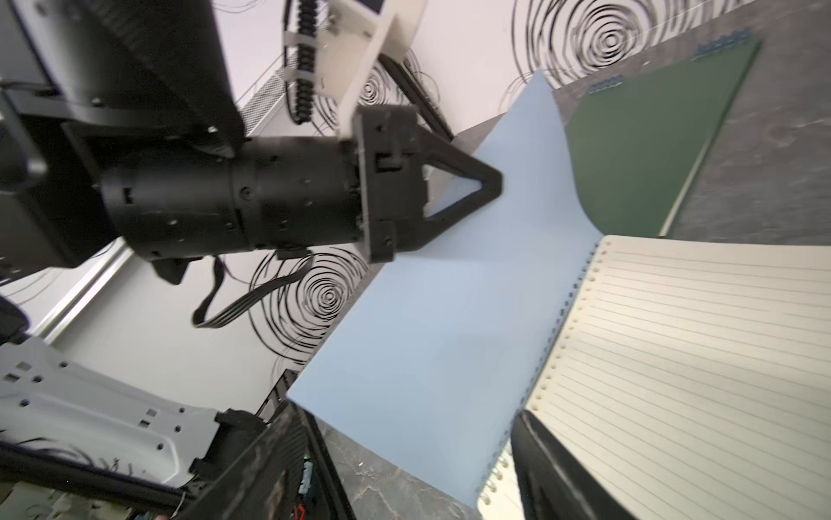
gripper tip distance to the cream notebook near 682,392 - 0.211 meters
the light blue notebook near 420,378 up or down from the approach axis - down
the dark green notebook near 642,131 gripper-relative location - right 0.278 meters, up 0.061 meters and forward 0.313 meters
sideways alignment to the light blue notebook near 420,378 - right 0.008 meters
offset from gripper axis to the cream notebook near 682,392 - right 0.183 meters and down 0.073 meters
